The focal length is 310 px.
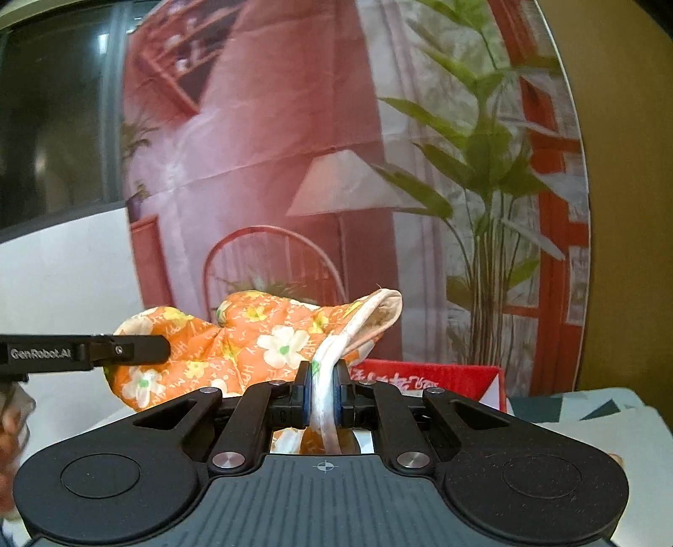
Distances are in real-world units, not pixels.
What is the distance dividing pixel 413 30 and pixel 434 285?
53.2 centimetres

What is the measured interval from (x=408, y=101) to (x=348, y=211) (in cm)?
25.6

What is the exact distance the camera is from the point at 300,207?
0.659 metres

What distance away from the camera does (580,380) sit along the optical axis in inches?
18.81

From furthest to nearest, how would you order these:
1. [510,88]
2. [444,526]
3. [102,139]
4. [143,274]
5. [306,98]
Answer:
[102,139] > [143,274] > [306,98] > [510,88] > [444,526]

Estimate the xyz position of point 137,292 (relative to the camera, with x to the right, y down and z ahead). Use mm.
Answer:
(-753, -6, 1145)

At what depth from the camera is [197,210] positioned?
778mm

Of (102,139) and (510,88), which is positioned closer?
(510,88)

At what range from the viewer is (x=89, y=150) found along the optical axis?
3.452 feet

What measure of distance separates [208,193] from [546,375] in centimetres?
90.0

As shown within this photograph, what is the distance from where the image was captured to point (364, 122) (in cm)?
55.3

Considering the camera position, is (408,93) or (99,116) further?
(99,116)

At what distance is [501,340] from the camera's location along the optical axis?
0.550m

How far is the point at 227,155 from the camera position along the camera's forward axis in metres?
0.698

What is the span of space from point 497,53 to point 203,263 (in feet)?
2.838

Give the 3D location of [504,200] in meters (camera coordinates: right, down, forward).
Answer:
(0.335, -0.170, 0.486)

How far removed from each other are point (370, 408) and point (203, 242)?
31.45 inches

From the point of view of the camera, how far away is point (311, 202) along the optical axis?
0.646 m

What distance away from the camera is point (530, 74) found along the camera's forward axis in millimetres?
383

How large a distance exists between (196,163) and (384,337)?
0.647m

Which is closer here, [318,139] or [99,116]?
[318,139]

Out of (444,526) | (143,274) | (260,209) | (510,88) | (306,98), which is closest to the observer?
(444,526)

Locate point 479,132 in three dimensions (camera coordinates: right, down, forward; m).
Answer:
(0.290, -0.295, 0.469)
